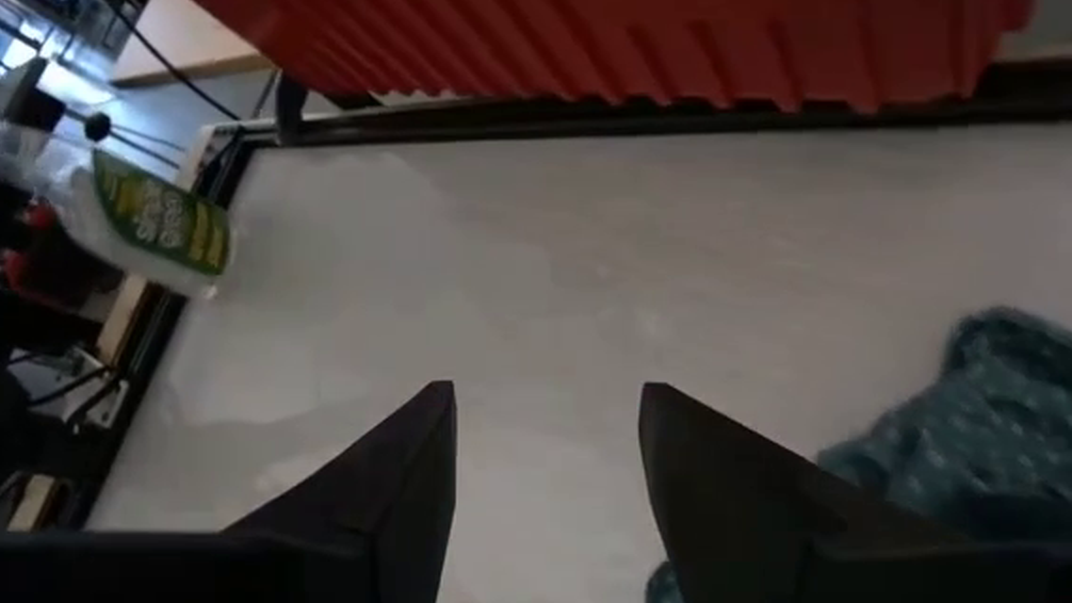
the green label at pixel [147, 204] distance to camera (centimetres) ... 51.5
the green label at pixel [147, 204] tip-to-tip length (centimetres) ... 12.2
